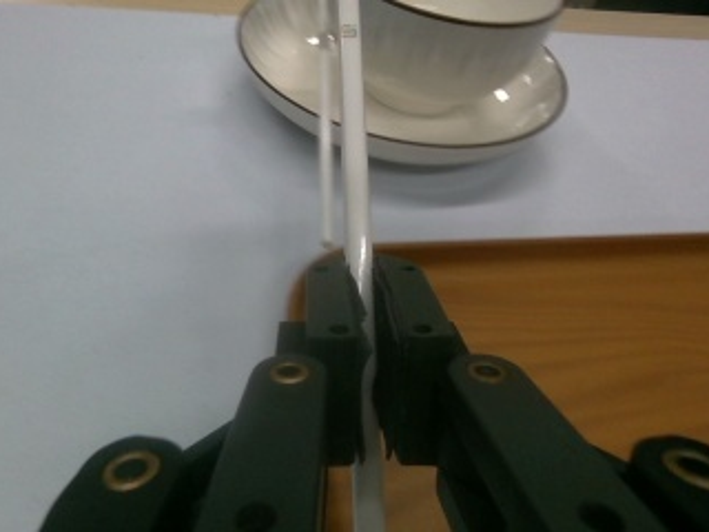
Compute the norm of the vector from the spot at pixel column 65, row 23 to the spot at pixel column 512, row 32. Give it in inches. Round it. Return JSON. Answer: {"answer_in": 10}
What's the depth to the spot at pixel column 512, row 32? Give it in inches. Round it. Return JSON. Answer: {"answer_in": 8}
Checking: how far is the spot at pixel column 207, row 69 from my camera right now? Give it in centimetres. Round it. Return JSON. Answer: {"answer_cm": 27}
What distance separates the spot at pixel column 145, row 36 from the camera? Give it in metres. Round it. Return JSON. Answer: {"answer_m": 0.28}
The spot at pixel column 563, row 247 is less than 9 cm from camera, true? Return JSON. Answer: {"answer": false}
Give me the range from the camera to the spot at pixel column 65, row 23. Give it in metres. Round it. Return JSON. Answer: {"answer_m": 0.28}
